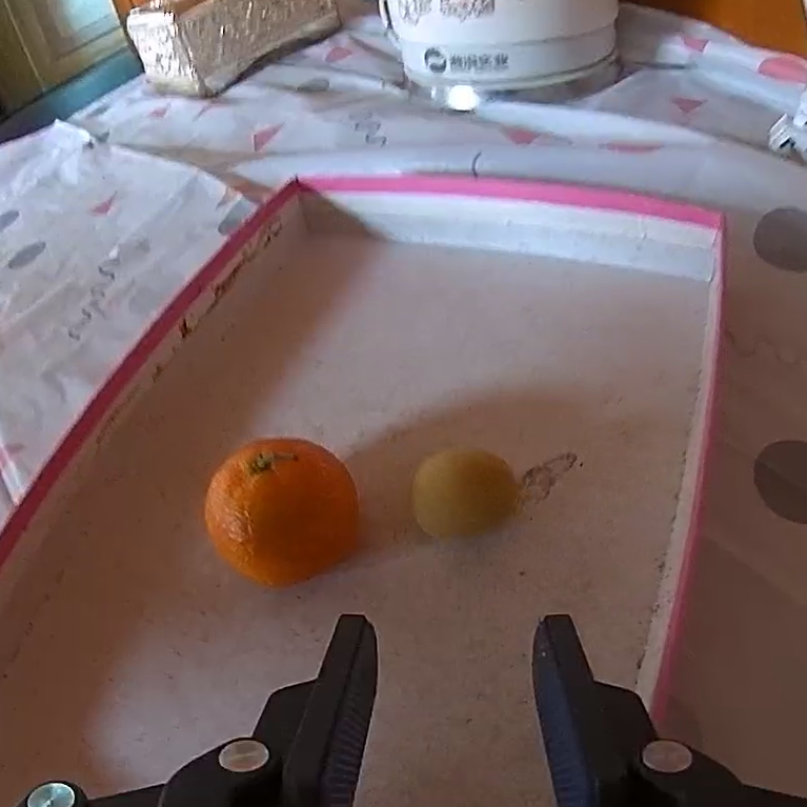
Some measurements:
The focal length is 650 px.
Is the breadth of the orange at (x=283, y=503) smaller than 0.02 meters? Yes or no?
No
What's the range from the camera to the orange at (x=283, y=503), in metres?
0.147 meters
